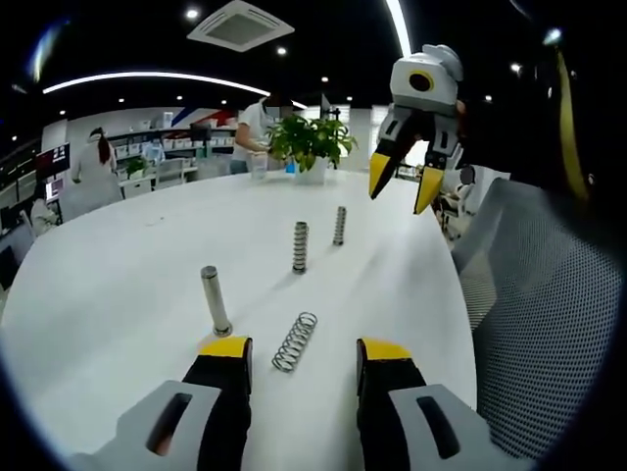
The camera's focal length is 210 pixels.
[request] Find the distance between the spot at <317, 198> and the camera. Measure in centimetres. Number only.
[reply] 62.9
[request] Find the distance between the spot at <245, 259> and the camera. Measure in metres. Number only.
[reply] 0.261
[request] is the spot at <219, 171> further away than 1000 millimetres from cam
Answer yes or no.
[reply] yes
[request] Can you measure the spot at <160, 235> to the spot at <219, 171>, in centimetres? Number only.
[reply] 285.6
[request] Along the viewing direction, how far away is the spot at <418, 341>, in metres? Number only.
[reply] 0.143
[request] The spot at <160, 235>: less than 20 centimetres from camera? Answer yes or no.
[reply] no
